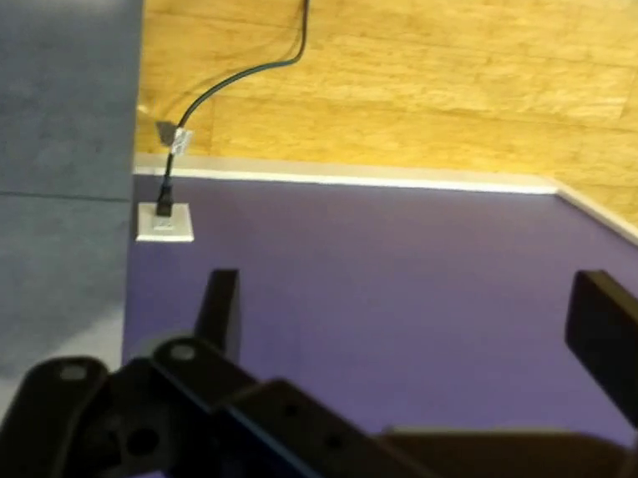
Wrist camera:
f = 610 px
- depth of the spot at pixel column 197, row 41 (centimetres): 107.5
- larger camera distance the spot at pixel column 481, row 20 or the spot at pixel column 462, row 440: spot at pixel column 481, row 20
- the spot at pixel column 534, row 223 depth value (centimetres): 119.0
